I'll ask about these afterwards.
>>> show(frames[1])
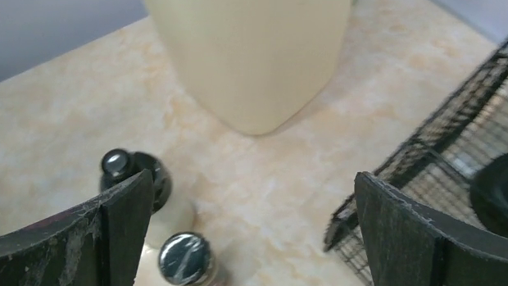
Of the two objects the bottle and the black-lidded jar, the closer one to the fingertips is the black-lidded jar.
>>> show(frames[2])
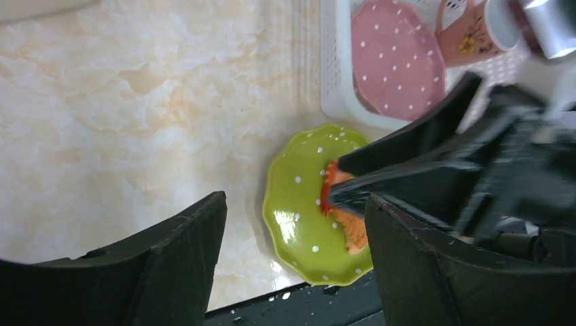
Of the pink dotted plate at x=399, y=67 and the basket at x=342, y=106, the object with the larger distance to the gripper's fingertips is the pink dotted plate.
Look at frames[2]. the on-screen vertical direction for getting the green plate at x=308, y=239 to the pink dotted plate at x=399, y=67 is up
